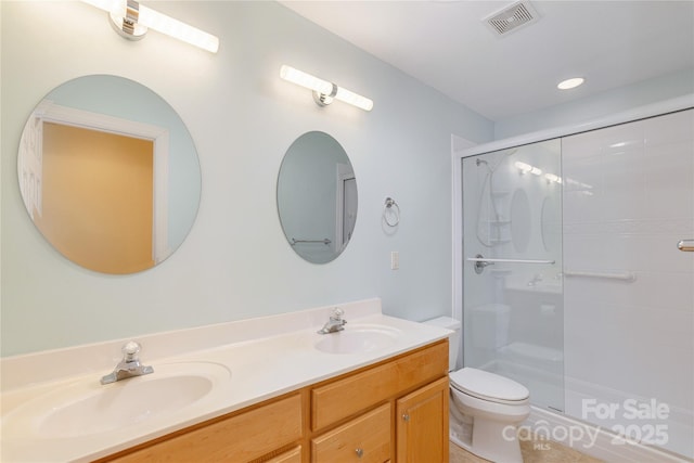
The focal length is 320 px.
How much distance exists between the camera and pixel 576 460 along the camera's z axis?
192 centimetres

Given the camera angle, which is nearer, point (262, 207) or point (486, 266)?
point (262, 207)

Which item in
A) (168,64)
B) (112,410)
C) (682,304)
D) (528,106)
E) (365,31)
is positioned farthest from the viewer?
(528,106)

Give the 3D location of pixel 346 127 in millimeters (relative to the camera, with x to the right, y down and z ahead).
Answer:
(-3, -589, 1792)

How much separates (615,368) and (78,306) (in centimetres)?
330

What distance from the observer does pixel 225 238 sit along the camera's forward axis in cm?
133

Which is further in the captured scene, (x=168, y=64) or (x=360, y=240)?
(x=360, y=240)

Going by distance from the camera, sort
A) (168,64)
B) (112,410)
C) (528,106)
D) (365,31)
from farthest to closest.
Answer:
(528,106)
(365,31)
(168,64)
(112,410)

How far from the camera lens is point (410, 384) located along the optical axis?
1357mm

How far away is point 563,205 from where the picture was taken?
253 cm

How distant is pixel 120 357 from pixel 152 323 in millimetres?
133

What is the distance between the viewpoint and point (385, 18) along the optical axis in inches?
64.0

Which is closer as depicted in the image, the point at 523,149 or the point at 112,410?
the point at 112,410

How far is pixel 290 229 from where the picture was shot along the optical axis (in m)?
1.55

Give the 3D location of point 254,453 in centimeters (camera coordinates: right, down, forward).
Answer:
(-26, 62, 88)

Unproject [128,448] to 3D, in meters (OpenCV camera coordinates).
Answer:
(-0.48, 0.47, 0.69)

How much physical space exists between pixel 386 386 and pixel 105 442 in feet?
2.94

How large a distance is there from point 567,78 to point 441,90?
854 mm

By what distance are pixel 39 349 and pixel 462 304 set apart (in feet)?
8.19

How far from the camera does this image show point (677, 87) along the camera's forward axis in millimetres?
2154

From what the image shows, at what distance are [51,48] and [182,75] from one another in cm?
38

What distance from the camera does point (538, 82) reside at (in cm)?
230

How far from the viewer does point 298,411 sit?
0.98 m
